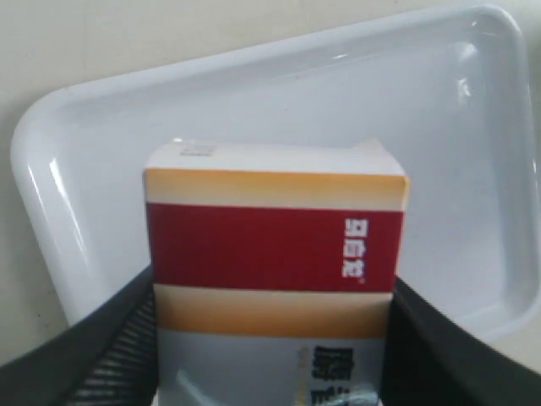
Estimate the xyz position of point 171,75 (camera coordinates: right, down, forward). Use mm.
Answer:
(-44, -49, 188)

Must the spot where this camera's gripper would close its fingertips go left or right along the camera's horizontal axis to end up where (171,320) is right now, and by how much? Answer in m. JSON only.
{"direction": "left", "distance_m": 0.025}

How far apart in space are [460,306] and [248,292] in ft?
0.673

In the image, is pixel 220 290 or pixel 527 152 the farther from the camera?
pixel 527 152

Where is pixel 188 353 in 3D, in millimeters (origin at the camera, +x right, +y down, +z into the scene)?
(-20, 41, 103)

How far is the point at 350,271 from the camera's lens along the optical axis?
0.098m

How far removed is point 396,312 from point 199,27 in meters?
0.157

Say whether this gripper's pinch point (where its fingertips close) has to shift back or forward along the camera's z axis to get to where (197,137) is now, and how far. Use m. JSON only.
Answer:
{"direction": "forward", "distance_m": 0.084}

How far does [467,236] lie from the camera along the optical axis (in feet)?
0.820

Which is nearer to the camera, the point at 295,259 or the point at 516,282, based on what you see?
the point at 295,259

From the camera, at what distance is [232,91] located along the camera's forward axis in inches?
8.01

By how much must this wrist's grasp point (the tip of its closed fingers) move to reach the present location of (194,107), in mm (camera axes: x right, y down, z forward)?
(-37, -69, 81)

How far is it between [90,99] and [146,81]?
0.025m

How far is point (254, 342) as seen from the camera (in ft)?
0.337

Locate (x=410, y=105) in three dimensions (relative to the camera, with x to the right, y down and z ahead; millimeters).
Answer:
(77, -43, 228)

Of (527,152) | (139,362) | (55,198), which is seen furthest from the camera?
(527,152)

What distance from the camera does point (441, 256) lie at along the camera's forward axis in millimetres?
248

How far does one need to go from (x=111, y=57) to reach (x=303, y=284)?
0.478ft

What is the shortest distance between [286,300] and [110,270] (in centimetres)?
13.2

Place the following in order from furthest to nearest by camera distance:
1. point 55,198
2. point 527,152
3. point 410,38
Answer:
point 527,152, point 410,38, point 55,198

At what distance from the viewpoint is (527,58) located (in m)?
0.241

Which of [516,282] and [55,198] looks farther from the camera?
[516,282]

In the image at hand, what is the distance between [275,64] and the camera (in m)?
0.205

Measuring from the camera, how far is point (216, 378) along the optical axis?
0.346 feet

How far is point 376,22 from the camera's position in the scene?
0.693 feet

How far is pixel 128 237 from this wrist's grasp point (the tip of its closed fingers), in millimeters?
109

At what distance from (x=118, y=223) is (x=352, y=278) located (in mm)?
137
